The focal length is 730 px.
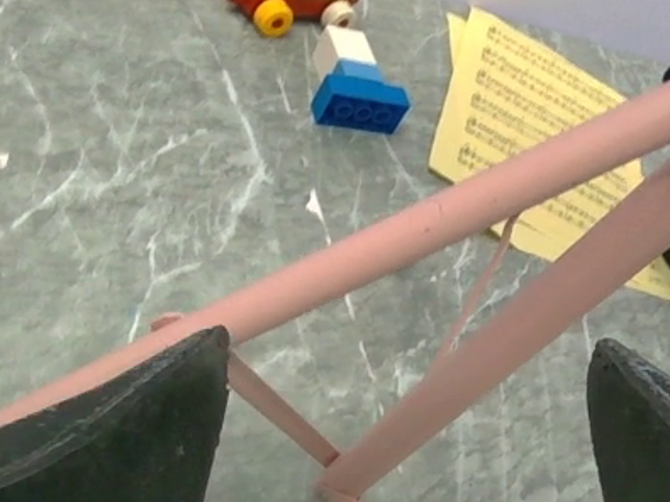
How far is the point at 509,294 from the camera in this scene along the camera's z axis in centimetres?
50.0

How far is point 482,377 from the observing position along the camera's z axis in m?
0.256

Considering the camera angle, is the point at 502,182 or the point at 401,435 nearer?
the point at 502,182

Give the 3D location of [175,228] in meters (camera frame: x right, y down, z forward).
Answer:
(-0.087, -0.013, 0.426)

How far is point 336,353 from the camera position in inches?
16.33

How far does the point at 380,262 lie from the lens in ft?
0.663

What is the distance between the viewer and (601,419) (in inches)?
5.08

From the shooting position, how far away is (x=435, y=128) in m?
0.589

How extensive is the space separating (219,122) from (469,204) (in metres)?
0.327

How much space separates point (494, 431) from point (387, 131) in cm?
24.3

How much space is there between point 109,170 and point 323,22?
24.4 centimetres

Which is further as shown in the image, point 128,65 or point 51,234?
point 128,65

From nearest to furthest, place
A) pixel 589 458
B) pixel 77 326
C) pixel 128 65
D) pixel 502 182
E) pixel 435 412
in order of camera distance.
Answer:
1. pixel 502 182
2. pixel 435 412
3. pixel 77 326
4. pixel 589 458
5. pixel 128 65

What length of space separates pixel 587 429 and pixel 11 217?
13.88 inches

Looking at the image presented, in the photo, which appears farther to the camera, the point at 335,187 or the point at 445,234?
the point at 335,187

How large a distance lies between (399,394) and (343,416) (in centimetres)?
4.0

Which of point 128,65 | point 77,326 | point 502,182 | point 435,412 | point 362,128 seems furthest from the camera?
point 362,128

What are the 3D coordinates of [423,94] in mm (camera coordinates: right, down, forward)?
(75, -131, 611)

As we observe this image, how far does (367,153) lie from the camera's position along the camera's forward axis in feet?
1.752

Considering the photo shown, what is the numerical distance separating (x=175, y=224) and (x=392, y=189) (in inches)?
6.40

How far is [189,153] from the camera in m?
0.466

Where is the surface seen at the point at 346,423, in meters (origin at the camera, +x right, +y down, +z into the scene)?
(0.007, 0.091, 0.389)

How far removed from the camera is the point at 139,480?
0.110 m
